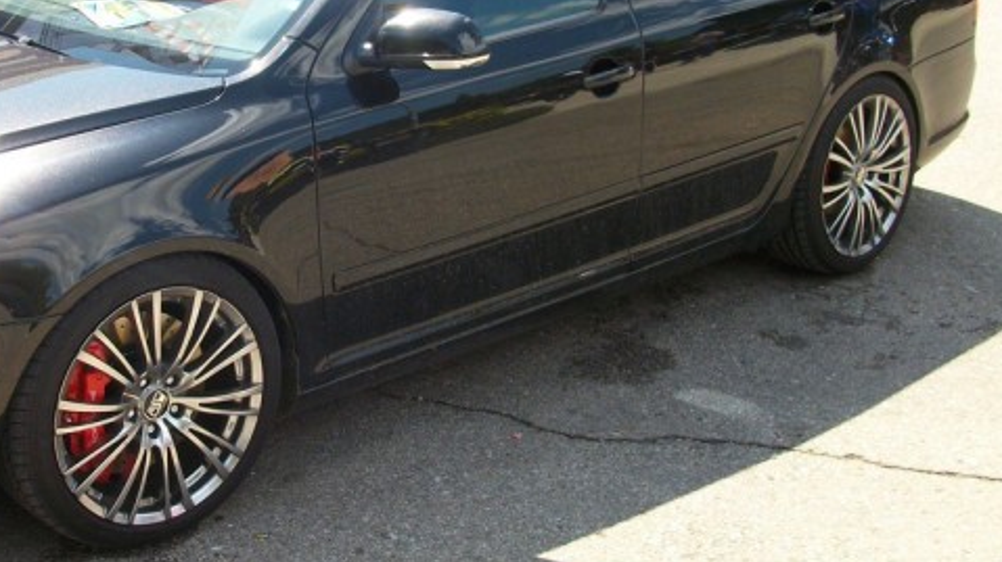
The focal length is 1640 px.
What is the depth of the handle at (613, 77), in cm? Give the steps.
Edge pixels: (586, 90), (631, 63)
True size ≈ 12.7 cm
Apparent size = √((631 − 586)² + (90 − 63)²) = 52 px
Depth = focal length × true size / apparent size = 1640 × 12.7 / 52 = 400.5 cm
